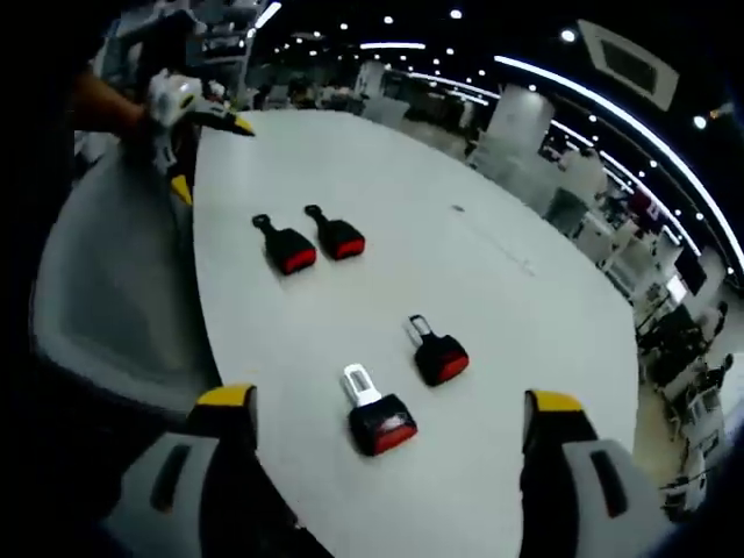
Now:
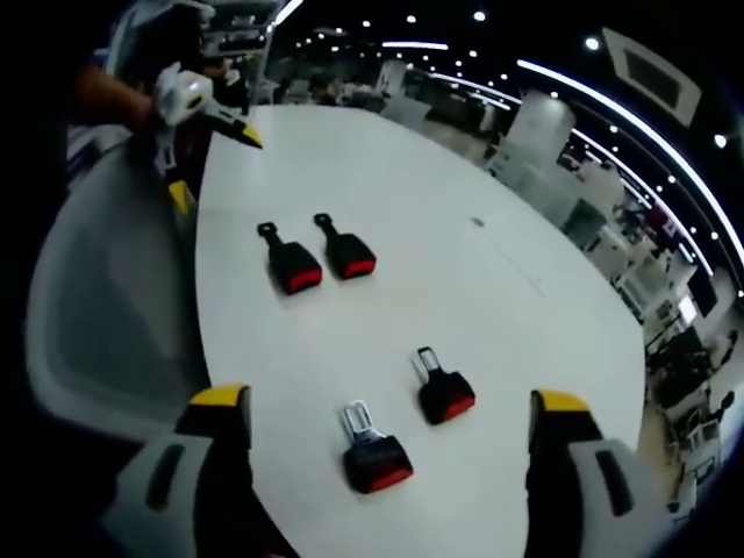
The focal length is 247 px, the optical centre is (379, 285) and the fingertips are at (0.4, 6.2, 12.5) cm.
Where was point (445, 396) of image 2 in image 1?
[440, 359]
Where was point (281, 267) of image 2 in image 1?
[277, 251]
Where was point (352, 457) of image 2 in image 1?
[357, 419]
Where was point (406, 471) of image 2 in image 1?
[410, 429]
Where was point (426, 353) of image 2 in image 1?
[417, 321]
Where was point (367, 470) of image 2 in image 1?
[372, 433]
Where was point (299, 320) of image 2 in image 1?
[296, 298]
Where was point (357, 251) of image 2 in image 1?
[347, 234]
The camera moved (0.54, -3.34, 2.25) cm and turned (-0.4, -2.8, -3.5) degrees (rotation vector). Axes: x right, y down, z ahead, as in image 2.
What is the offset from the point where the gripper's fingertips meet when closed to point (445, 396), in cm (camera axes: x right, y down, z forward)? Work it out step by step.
Same point in image 1: (440, 359)
Lens distortion: too large to triangulate
Depth by eye: about 22.0 cm
Right of the camera: about 6.6 cm
Down from the camera: about 11.0 cm
From the fingertips = (right, down, depth) - fingertips = (6.6, 11.0, 22.0) - (0.4, 6.2, 12.5) = (6.2, 4.8, 9.5) cm
Between the fingers? no
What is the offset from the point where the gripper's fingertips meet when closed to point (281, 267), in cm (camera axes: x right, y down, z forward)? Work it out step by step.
Same point in image 1: (277, 251)
Lens distortion: too large to triangulate
Depth by eye: about 27.5 cm
Right of the camera: about -11.5 cm
Down from the camera: about -2.1 cm
From the fingertips = (right, down, depth) - fingertips = (-11.5, -2.1, 27.5) - (0.4, 6.2, 12.5) = (-11.9, -8.3, 15.0) cm
Between the fingers? no
